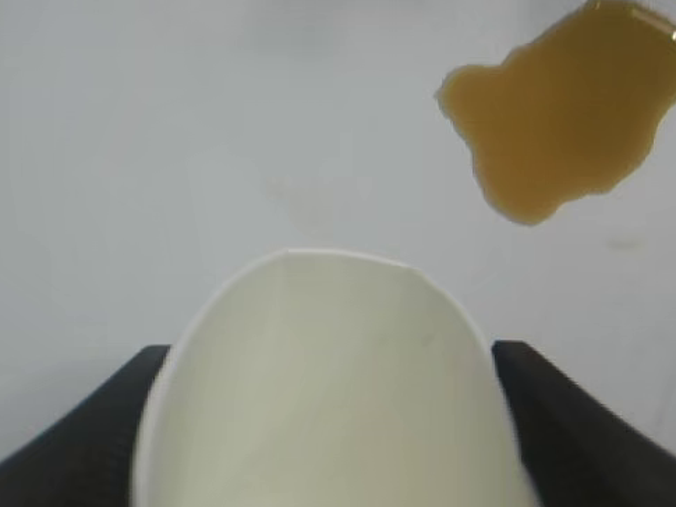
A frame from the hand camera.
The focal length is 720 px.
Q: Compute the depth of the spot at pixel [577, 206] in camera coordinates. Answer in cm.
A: Depth: 22.4 cm.
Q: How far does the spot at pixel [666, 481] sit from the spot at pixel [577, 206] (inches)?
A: roughly 6.1 in
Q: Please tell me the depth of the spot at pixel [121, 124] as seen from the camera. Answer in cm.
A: Looks like 23.5 cm.
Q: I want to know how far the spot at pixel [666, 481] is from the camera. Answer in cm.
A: The spot at pixel [666, 481] sits about 7.9 cm away.
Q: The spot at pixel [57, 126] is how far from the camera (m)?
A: About 0.237 m from the camera.
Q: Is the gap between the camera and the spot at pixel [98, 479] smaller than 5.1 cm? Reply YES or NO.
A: NO
